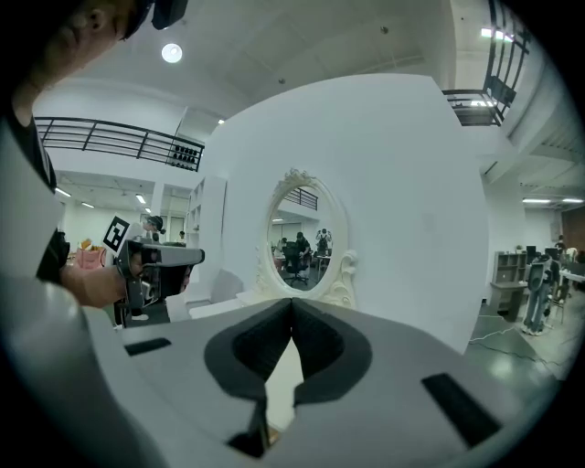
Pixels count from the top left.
Input: Estimate how far the spot at (296, 245) lies from the spot at (216, 130) in the physical scene. Give it in centimetres.
Output: About 341.8 cm apart.
Input: The spot at (263, 196) is how far from the camera? Give it in centimetres.
Output: It's roughly 94.9 cm from the lens.
Input: Next: the spot at (180, 315) or the spot at (296, 245), which is closer to the camera?
Output: It looks like the spot at (296, 245) is nearer.
